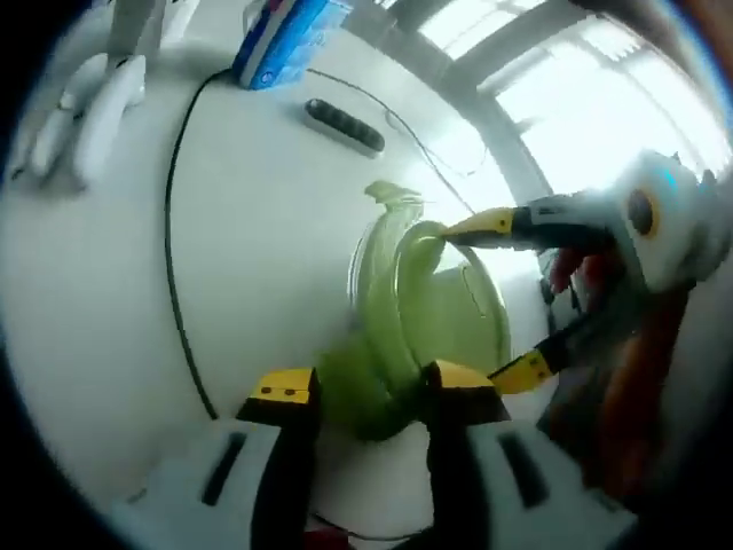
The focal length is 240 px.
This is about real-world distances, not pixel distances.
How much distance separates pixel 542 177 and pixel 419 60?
6.455ft

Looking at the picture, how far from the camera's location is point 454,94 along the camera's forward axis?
1.838 m

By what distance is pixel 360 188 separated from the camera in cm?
32.7

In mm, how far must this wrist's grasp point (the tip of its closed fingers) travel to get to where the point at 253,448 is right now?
83

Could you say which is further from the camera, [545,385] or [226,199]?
[545,385]

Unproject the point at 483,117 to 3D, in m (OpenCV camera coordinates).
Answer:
(0.922, -1.231, 1.579)

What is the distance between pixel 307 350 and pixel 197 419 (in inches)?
4.60

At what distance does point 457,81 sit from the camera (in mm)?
1800

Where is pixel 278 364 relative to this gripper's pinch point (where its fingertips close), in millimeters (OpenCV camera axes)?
(-74, 31, 53)

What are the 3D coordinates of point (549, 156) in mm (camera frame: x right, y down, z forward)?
(1151, -715, 1148)

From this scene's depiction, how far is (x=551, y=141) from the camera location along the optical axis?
44.24 inches

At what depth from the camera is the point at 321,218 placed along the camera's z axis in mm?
265

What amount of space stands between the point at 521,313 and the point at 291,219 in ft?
2.040

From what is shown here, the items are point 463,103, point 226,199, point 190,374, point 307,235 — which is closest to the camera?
point 190,374

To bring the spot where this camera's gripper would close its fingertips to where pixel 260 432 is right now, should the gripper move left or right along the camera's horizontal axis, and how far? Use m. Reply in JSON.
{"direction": "left", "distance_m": 0.032}

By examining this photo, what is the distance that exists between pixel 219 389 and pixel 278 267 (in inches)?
4.76

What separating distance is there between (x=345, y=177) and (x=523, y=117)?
5.933ft

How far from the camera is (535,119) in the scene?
1.213 metres

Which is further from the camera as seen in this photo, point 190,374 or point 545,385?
point 545,385

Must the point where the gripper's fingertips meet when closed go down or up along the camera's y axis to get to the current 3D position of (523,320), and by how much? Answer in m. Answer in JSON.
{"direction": "down", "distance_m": 0.100}

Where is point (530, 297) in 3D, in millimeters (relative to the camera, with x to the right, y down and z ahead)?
(535, 106, 690)

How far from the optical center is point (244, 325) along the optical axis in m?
0.172

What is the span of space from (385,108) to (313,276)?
502 millimetres

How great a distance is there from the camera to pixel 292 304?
0.207 m

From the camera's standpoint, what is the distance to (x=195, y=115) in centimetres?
19.1

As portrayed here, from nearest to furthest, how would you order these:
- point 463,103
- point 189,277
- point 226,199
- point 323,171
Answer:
1. point 189,277
2. point 226,199
3. point 323,171
4. point 463,103

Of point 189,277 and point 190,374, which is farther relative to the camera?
point 189,277
